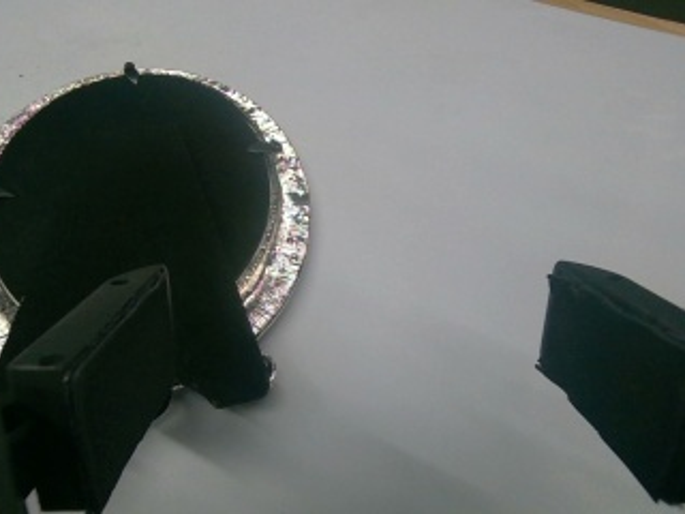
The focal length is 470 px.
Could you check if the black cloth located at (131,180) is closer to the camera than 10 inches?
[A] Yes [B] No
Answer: A
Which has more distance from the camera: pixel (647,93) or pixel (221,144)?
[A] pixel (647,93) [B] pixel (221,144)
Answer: A
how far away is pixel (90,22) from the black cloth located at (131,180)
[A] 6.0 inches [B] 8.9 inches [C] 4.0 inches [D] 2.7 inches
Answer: A
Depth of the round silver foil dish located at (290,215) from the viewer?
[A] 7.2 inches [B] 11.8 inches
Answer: A
